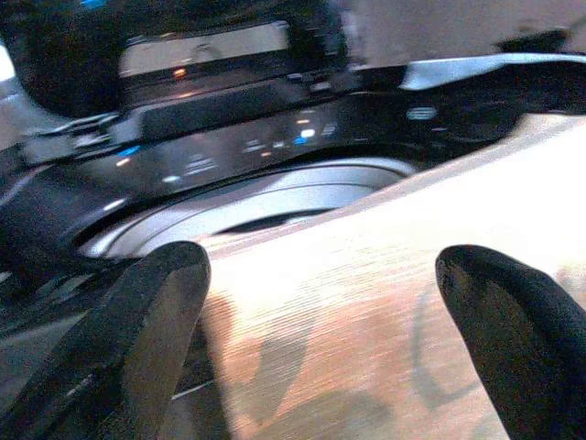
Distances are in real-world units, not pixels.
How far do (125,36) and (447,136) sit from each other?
14.62 inches

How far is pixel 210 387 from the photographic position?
152mm

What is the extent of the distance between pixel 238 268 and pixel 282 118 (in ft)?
1.409

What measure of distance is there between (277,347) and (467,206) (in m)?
0.116

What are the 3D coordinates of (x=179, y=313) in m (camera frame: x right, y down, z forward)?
(-0.026, 0.021, 0.083)

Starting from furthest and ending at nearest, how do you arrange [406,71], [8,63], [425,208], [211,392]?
[406,71]
[8,63]
[425,208]
[211,392]

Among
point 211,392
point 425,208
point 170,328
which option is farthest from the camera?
point 425,208

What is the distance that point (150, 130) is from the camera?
0.475m

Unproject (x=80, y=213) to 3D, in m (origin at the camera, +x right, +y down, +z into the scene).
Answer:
(-0.248, -0.009, 0.424)

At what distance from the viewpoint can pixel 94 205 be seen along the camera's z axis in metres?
0.445

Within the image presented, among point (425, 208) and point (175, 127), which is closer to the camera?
point (425, 208)

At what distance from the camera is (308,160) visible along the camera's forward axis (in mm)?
589

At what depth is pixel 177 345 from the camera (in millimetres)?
82

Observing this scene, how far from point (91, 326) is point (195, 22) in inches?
17.76

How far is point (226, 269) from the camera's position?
14.8cm

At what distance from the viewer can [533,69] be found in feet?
1.077

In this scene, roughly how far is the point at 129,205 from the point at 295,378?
40.4cm

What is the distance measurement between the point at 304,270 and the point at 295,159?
438 millimetres

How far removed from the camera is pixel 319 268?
16.0 cm

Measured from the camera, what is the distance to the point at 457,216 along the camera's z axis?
0.185 metres

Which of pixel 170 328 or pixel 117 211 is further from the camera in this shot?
pixel 117 211

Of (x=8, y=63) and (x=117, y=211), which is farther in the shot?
(x=117, y=211)

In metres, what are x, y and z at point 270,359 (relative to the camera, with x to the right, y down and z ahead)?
(-0.010, 0.057, 0.153)
